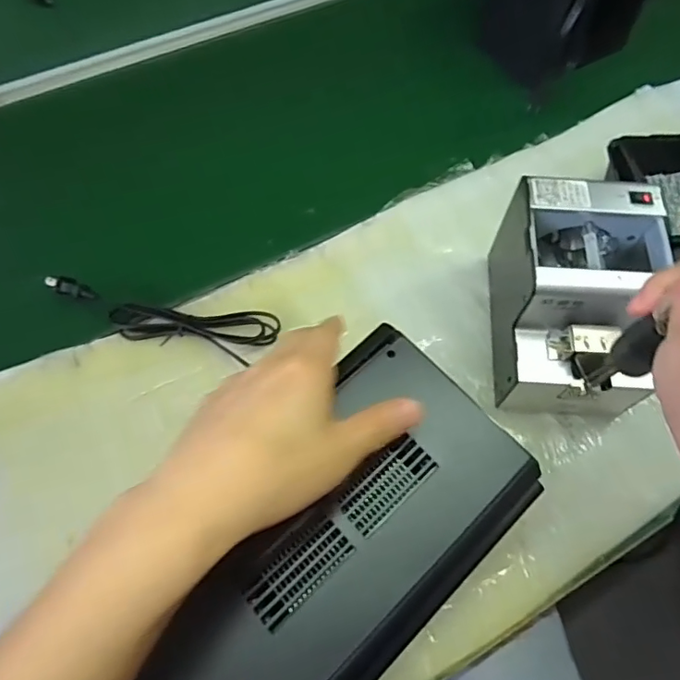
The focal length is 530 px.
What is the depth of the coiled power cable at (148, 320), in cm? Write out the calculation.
Endpoints: (43, 283), (281, 326)
Real size ≈ 25.0 cm
Apparent size = √((281 - 43)² + (326 - 283)²) = 242 px
Depth = focal length · real size / apparent size = 530 · 25.0 / 242 = 54.8 cm
